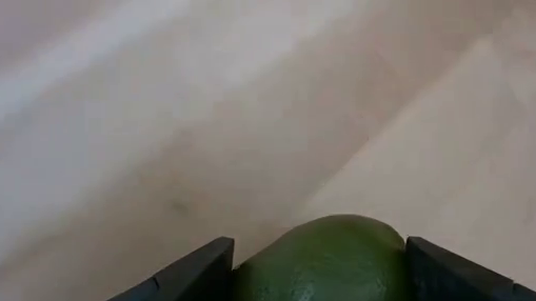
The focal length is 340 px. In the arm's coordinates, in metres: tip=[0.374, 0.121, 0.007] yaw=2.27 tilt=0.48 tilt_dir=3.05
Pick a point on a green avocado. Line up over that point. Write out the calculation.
Green avocado: at (317, 295)
Spot straight below the gripper: (308, 252)
Gap right in the image ~ -0.008 m (as if seen from straight overhead; perspective puts the point's pixel right of the landing spot)
Gap up in the image ~ -0.006 m
Image right, in the arm's axes = (cos(yaw), sin(yaw)) = (cos(2.27), sin(2.27)) = (-0.644, 0.765)
Image up, in the arm's axes = (-sin(yaw), cos(yaw)) = (-0.765, -0.644)
Move = gap right * image right + gap up * image up = -0.008 * (-0.644, 0.765) + (-0.006) * (-0.765, -0.644) = (0.010, -0.002) m
Goal = tip + move = (0.374, 0.121) + (0.010, -0.002) = (0.384, 0.119) m
Length of the move = sqrt(0.010**2 + (-0.002)**2) = 0.010 m
Lined up already (within 0.02 m)? 0.010 < 0.02, so yes
